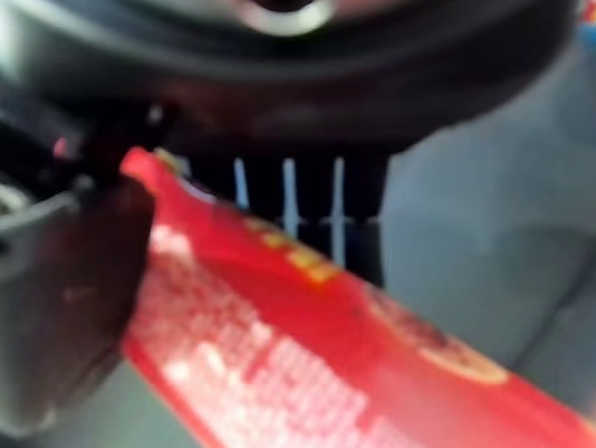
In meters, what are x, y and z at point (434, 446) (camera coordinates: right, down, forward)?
(0.027, 0.043, 0.064)

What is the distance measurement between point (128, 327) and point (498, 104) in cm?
9.6

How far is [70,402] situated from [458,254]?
29.4 cm

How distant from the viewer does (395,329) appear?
0.078m

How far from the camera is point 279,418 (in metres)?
0.072

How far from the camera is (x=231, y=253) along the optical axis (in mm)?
91

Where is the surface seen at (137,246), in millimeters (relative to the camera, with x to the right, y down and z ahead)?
(-36, 5, 76)

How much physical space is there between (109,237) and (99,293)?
0.53 inches

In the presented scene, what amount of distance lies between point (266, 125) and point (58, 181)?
37 millimetres

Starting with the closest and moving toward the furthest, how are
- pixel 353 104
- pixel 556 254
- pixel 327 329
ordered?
pixel 353 104 → pixel 327 329 → pixel 556 254

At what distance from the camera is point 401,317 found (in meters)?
0.082

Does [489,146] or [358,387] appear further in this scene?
[489,146]

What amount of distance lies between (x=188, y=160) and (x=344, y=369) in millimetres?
77

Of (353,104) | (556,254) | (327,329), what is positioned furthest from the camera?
(556,254)

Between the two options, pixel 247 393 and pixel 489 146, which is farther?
pixel 489 146

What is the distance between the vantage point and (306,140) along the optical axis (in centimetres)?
6.9

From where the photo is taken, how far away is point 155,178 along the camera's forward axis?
0.349 ft

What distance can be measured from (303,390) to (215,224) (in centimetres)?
5.1

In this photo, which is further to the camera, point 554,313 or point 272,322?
point 554,313

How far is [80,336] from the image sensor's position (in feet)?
0.234

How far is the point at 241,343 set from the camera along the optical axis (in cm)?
7.8

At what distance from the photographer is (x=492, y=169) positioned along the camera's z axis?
0.281m

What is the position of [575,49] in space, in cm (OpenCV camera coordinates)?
(21.0, -13.2, 25.4)
